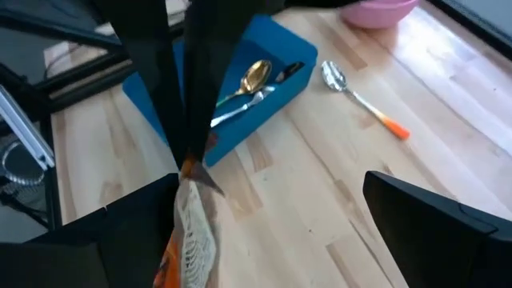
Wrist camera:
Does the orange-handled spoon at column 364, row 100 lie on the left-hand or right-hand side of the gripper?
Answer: For the orange-handled spoon at column 364, row 100, it's right.
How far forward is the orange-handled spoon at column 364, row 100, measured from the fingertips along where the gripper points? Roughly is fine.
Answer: I'd say 0.31m.
